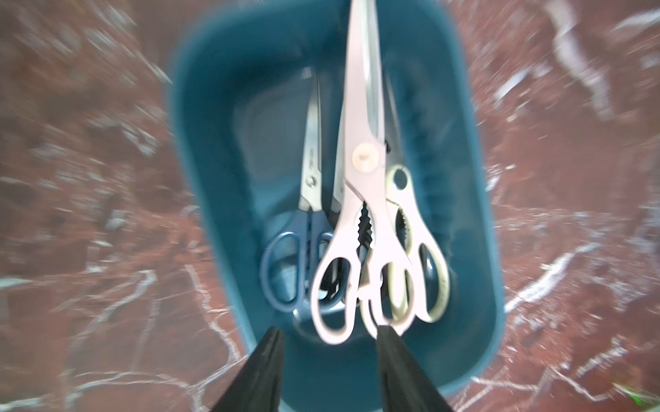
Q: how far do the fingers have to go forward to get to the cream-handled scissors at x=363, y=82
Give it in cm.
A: 7.9cm
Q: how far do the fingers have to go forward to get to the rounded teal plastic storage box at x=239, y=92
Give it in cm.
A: 12.6cm
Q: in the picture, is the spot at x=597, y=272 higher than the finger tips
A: yes
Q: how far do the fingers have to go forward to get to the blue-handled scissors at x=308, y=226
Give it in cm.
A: 8.6cm
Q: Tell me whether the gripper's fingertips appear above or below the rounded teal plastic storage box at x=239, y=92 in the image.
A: below
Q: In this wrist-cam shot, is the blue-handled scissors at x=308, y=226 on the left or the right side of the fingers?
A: left
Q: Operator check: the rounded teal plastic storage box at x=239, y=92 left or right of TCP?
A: left
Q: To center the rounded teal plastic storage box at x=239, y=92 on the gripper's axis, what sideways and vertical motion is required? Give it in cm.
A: left 6.7cm, then up 8.1cm
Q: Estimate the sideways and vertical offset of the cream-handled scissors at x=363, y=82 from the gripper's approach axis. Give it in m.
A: right 0.018m, then up 0.087m
